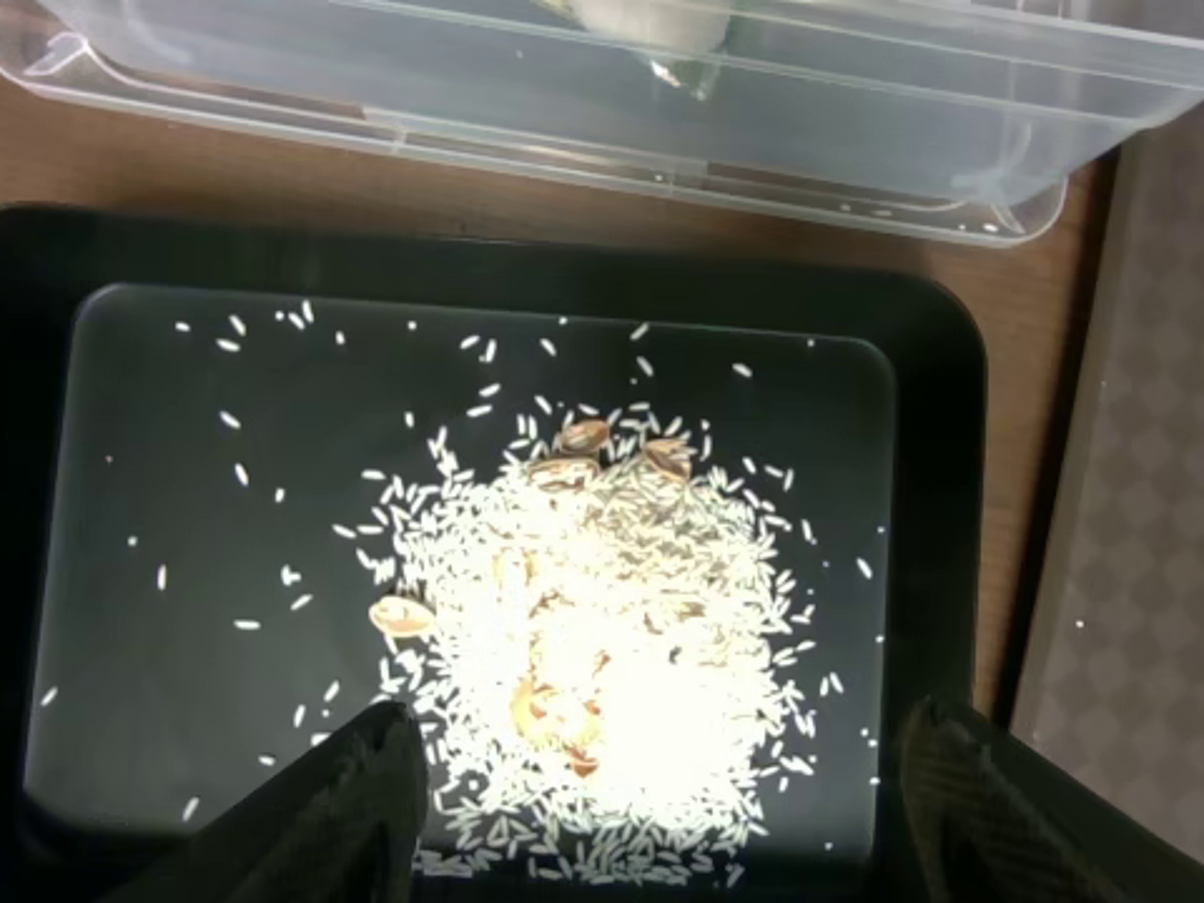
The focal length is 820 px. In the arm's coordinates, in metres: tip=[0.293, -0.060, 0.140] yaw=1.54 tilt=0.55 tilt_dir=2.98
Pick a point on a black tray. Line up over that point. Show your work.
Black tray: at (16, 272)
Going straight down, the gripper lands at: (613, 610)
Error right in the picture ≈ -0.161 m
Error up in the picture ≈ 0.091 m
Picture right, in the arm's axes = (cos(yaw), sin(yaw)) = (cos(1.54), sin(1.54)) = (0.031, 1.000)
Picture up, in the arm's axes = (-sin(yaw), cos(yaw)) = (-1.000, 0.031)
Move = error right × picture right + error up × picture up = -0.161 × (0.031, 1.000) + 0.091 × (-1.000, 0.031) = (-0.096, -0.158) m
New position = tip + move = (0.293, -0.060) + (-0.096, -0.158) = (0.197, -0.218) m
Length of the move = √((-0.096)² + (-0.158)²) = 0.185 m
Lined up before moving (within 0.02 m)? 0.185 ≥ 0.02, so no
